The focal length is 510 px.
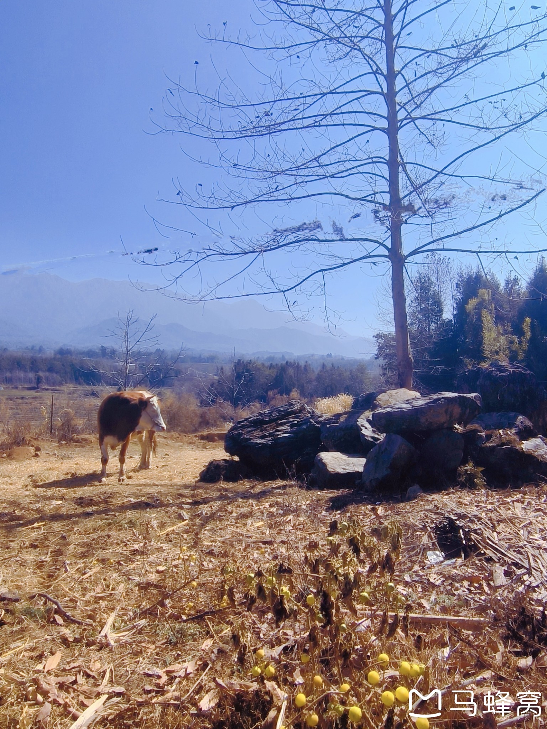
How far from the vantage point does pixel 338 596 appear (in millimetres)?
2592

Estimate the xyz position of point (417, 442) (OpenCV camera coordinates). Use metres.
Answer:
(1.74, 0.94, 6.14)

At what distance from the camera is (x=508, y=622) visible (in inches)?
104

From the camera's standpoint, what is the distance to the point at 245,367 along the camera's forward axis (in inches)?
1303

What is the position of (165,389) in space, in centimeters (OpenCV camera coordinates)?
(-684, 158, 3212)

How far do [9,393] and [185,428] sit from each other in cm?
3196

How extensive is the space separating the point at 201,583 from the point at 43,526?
8.40 ft

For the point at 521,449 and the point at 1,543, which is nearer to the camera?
the point at 1,543

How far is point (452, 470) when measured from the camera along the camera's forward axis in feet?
19.1

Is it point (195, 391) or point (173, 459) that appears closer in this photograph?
point (173, 459)

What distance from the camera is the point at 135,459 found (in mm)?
12539

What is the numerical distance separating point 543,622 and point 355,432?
4.85 meters

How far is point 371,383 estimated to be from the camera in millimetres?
23281

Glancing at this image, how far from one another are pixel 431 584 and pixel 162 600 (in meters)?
1.77

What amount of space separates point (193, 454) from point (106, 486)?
5.14m

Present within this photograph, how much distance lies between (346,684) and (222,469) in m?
5.90

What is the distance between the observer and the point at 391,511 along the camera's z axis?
486 centimetres

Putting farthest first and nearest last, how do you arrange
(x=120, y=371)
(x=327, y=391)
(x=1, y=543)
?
1. (x=327, y=391)
2. (x=120, y=371)
3. (x=1, y=543)

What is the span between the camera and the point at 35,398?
131 feet

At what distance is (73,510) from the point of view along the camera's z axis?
6.01m

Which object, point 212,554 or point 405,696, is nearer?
point 405,696

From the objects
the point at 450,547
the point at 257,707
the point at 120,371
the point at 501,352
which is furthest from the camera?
the point at 120,371

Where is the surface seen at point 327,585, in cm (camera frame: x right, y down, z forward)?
(28, 113, 261)
